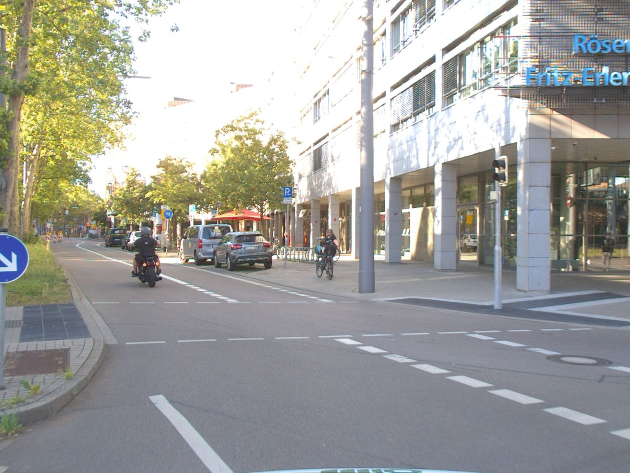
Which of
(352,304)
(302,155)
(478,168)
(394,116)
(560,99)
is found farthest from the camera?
(302,155)

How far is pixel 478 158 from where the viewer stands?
2384 centimetres

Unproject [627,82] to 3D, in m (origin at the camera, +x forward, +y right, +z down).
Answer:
(15.86, 7.95, -3.71)

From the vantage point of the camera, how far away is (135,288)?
1402cm

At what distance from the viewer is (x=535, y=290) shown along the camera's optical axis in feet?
49.0

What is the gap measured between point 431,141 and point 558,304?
11627mm

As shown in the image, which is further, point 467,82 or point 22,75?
point 467,82

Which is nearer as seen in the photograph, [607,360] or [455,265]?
[607,360]

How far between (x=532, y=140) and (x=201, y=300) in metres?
9.76

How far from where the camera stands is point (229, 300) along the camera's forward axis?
12195 millimetres

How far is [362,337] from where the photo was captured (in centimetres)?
816

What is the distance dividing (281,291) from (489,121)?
8613mm

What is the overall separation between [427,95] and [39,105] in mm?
24871

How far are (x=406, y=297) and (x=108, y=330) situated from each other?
288 inches

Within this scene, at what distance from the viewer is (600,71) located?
15.3 metres

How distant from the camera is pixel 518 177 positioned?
17046 mm

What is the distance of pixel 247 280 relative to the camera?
17.2 meters

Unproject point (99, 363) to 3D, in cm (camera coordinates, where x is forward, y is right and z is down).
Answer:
(642, -215, 120)

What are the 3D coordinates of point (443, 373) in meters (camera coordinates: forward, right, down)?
(6.02, 1.22, 1.24)

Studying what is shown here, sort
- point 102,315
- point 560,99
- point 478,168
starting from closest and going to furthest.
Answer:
point 102,315 < point 560,99 < point 478,168

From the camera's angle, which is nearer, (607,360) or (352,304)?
(607,360)

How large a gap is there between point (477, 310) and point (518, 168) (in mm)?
6774

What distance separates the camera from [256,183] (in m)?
41.2
